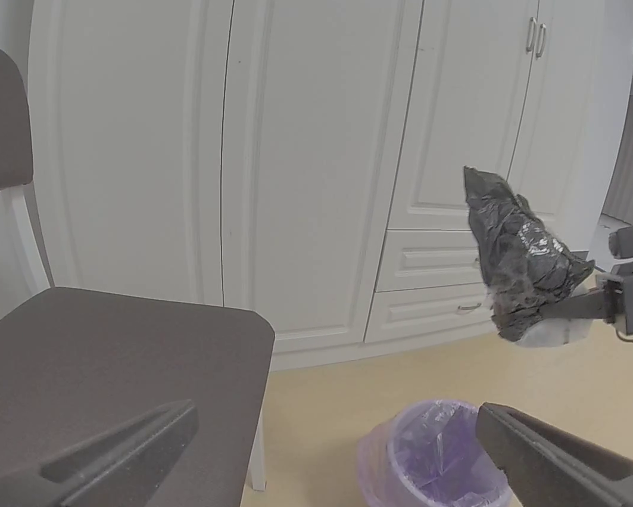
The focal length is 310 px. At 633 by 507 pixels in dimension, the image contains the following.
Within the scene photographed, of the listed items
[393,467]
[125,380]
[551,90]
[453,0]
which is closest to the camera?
[125,380]

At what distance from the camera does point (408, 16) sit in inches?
22.06

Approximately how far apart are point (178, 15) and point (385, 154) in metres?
0.516

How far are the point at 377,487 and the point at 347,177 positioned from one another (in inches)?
23.94

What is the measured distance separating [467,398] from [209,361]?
2.713 ft

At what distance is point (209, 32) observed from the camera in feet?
1.590

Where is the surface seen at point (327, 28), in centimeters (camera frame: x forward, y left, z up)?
(53.7, -1.7, 45.0)

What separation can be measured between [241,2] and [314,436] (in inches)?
37.22

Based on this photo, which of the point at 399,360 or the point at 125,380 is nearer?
the point at 125,380

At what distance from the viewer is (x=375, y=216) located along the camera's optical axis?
747 millimetres

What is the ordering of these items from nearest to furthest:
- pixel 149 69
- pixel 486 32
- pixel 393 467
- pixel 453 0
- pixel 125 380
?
1. pixel 125 380
2. pixel 393 467
3. pixel 149 69
4. pixel 453 0
5. pixel 486 32

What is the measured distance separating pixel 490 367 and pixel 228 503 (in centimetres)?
103.5

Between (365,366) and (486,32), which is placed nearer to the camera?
(486,32)

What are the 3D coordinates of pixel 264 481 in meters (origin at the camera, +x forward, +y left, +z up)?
(0.518, 0.108, -0.444)

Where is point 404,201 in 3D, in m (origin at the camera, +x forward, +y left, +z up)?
(0.754, -0.221, 0.131)

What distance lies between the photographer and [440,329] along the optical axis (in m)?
1.006

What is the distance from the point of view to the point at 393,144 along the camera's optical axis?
0.682m

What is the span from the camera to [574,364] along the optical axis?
944 mm

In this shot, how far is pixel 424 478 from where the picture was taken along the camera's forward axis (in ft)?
1.553

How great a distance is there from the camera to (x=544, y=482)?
0.161ft

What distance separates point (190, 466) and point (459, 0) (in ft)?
3.135

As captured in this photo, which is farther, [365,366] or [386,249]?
[365,366]

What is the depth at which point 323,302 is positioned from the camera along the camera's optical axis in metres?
0.810
